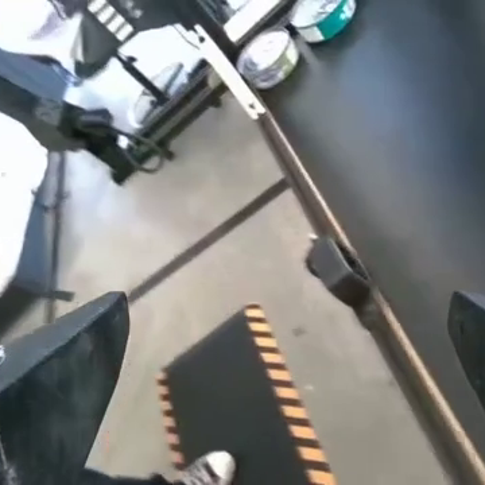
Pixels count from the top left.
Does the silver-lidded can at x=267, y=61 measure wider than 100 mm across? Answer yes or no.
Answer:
No.
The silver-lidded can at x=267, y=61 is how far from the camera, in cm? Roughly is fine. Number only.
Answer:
60
